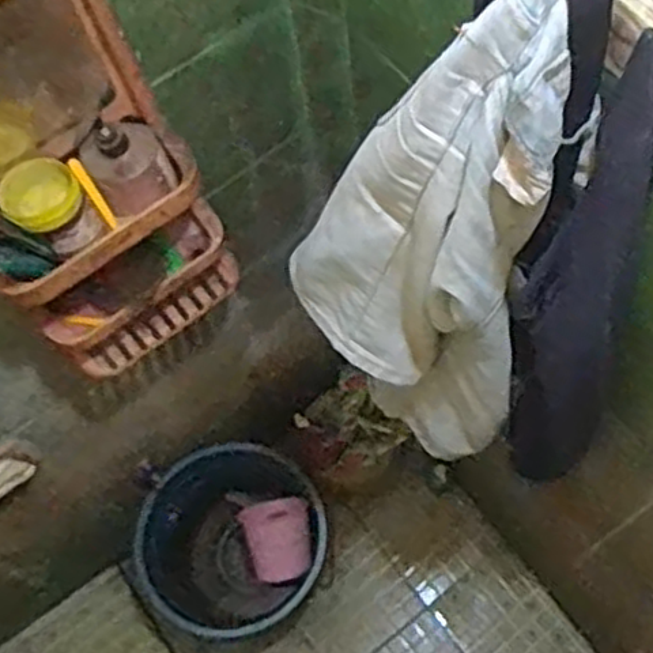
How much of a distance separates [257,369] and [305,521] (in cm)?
32.5

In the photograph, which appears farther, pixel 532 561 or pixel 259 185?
pixel 532 561

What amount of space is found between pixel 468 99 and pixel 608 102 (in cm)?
9.8

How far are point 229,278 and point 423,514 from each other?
3.469 feet

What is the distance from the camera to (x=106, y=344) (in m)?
1.191

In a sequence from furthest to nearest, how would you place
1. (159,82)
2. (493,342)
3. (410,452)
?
(410,452)
(159,82)
(493,342)

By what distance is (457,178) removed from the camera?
649mm

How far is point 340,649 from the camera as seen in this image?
6.919 ft

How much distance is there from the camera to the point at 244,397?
191.6 cm

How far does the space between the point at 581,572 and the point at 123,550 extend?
1007mm

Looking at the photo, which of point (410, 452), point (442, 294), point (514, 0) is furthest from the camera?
point (410, 452)

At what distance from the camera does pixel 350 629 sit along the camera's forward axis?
210.9cm

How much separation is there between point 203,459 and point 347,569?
448 mm

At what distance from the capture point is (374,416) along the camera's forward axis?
2002 millimetres

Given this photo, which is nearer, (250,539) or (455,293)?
(455,293)

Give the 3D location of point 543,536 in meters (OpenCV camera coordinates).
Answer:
(0.490, 0.472, 2.000)

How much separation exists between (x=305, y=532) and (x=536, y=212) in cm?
124.5

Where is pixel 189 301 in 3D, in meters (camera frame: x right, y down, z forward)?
(-0.180, -0.034, 1.219)

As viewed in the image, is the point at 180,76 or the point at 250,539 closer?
the point at 180,76

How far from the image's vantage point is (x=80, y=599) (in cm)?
204.0

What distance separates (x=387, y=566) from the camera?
6.922 ft

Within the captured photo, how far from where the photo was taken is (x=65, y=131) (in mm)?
940

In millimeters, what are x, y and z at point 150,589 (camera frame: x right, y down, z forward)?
(-382, 578, 2030)
